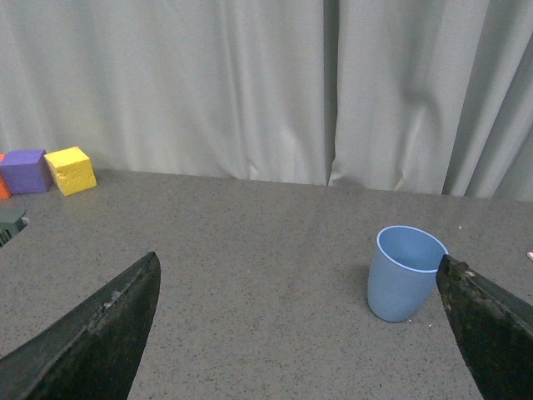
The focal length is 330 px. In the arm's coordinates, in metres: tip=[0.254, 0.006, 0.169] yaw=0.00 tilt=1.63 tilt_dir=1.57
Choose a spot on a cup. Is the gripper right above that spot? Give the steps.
Cup: at (405, 272)
Where the gripper would land: below the image
Gap right in the image ≈ 0.137 m
Gap up in the image ≈ 0.188 m
Image right, in the arm's axes = (cos(yaw), sin(yaw)) = (cos(0.00), sin(0.00)) = (1.000, 0.000)
Image up, in the arm's axes = (-sin(yaw), cos(yaw)) = (0.000, 1.000)
Move = gap right · image right + gap up · image up = 0.137 · (1.000, 0.000) + 0.188 · (0.000, 1.000) = (0.137, 0.188) m
New position = tip + move = (0.254, 0.006) + (0.137, 0.188) = (0.391, 0.194) m
Distance to move = √(0.137² + 0.188²) = 0.233 m
Lined up (within 0.02 m)? 0.233 ≥ 0.02, so no
